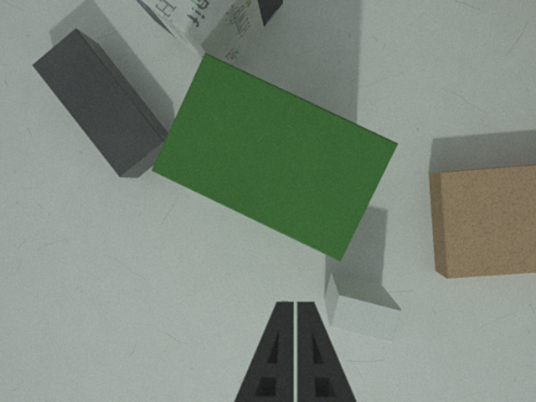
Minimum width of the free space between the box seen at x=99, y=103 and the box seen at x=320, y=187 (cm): 3.9 centimetres
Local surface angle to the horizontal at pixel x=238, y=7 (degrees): 89°
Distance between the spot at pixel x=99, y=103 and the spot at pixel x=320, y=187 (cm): 19.7 centimetres
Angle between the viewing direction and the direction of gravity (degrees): 5°
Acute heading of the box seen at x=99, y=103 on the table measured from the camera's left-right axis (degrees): 52°
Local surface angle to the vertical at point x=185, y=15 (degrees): 90°
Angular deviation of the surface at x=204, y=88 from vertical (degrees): 90°
